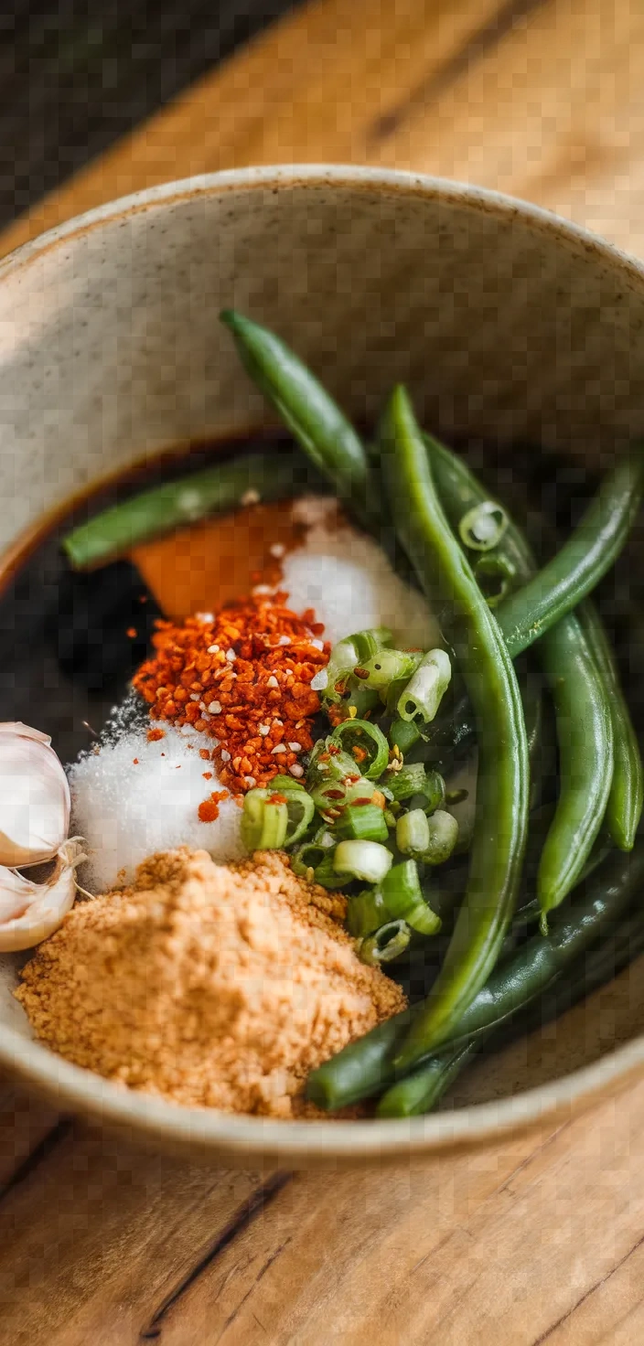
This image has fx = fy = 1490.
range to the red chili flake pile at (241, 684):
23.6 cm.
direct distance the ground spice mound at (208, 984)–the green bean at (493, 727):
6.1 cm.
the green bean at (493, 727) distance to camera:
22.9 cm.
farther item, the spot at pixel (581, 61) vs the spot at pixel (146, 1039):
The spot at pixel (581, 61).
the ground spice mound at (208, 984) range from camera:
20.0 cm.
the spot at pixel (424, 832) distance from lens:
22.7 cm.
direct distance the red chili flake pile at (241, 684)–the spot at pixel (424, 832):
3.7 cm.
